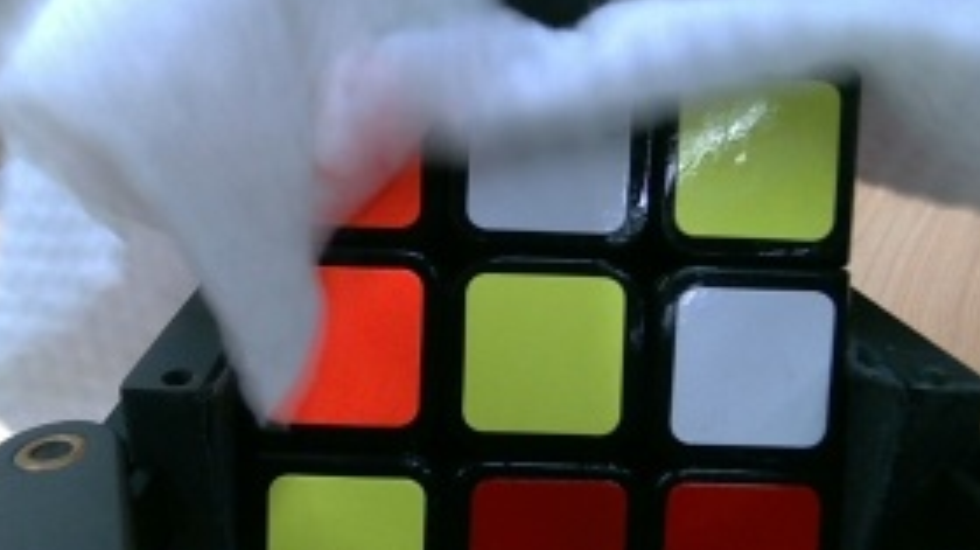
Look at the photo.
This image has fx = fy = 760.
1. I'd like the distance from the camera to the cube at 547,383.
It's 7.7 cm away.
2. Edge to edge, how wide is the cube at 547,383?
It measures about 1.6 cm.
